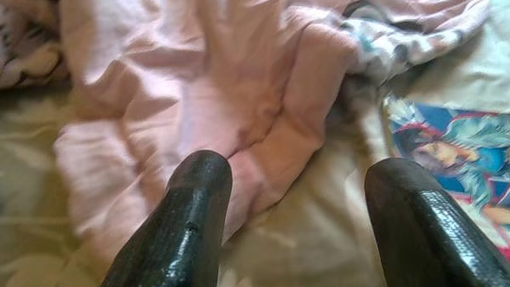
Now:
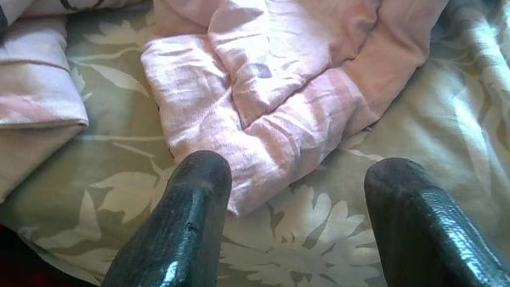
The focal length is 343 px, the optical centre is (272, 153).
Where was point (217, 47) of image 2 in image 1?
[129, 135]
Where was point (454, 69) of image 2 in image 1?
[348, 151]
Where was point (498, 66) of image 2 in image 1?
[379, 153]
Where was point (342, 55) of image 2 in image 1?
[251, 138]
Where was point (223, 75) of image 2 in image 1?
[134, 163]
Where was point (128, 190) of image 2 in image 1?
[34, 273]
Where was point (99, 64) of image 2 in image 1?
[14, 143]
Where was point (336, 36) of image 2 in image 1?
[247, 119]
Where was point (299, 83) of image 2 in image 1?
hidden
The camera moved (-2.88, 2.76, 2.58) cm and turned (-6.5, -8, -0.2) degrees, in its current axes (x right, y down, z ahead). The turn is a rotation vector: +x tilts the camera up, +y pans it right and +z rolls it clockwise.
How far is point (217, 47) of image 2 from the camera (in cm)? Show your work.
In image 1: (129, 135)
Lens distortion: small
With the camera's turn undone = (129, 135) rotated by (6.5, 8, 0.2) degrees = (181, 97)
Parallax in y = 97 - 47 = 50 px
Pixels from centre = 97 - 153 = -56 px
Depth = (focal length * move down - pixels from centre * move ahead) / parallax = (343 * 2.76 - (-56) * 2.58) / 50 = (946.68 - (-144.48)) / 50 = 1091.16 / 50 = 21.8 cm
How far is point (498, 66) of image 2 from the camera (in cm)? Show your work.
In image 1: (379, 153)
Lens distortion: small
With the camera's turn undone = (379, 153) rotated by (6.5, 8, 0.2) degrees = (435, 113)
Parallax in x = 435 - 498 = -63 px
Pixels from centre = 435 - 272 = 163 px
Depth = (focal length * move right - pixels from centre * move ahead) / parallax = (343 * (-2.88) - 163 * 2.58) / (-63) = (-987.84 - 420.54) / (-63) = -1408.38 / (-63) = 22.4 cm
